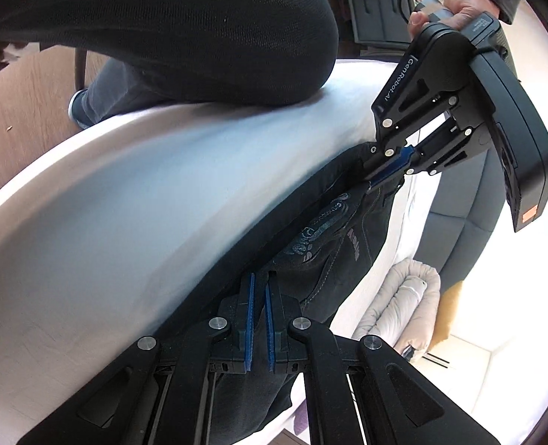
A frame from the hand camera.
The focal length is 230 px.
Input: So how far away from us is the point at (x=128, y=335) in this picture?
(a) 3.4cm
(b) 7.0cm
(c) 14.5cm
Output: b
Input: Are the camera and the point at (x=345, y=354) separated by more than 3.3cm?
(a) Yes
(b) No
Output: a
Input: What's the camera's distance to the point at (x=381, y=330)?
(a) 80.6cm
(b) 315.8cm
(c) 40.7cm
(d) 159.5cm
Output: a
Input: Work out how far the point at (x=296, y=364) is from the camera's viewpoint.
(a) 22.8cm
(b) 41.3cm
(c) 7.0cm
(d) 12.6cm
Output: c
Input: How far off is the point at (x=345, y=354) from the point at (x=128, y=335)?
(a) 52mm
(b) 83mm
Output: b
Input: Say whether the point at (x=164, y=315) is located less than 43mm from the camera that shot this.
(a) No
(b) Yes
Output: a
